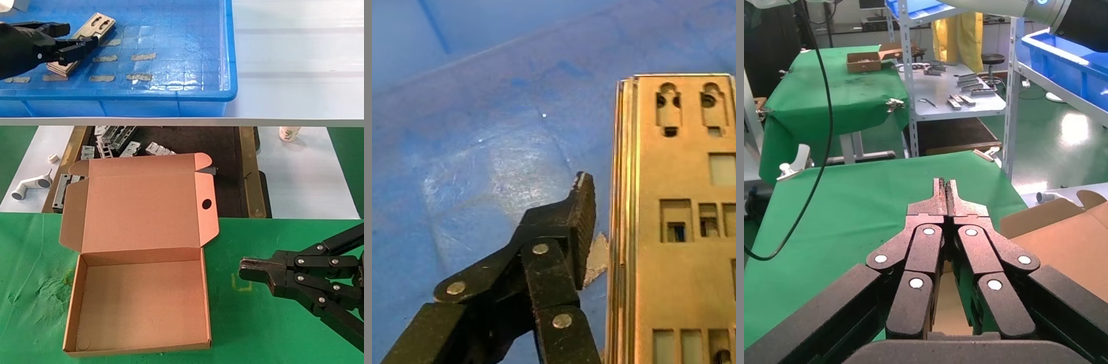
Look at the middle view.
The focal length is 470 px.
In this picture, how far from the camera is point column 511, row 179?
Estimated at 0.262 m.
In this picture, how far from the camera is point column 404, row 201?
Estimated at 0.273 m.
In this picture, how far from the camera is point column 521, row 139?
Estimated at 0.278 m.
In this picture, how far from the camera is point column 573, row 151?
Estimated at 0.263 m.
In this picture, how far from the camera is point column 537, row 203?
Estimated at 0.248 m.
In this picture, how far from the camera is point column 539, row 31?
Estimated at 0.335 m.
